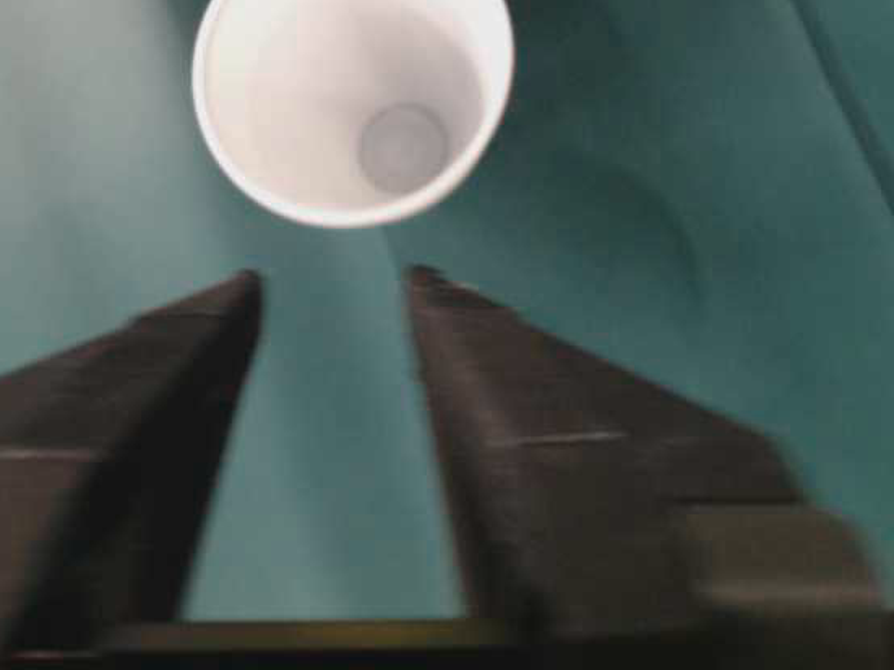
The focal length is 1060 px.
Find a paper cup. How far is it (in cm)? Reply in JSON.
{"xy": [351, 64], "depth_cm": 31.3}
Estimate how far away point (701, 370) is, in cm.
30.2
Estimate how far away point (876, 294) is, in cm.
29.5
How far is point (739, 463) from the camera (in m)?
0.083
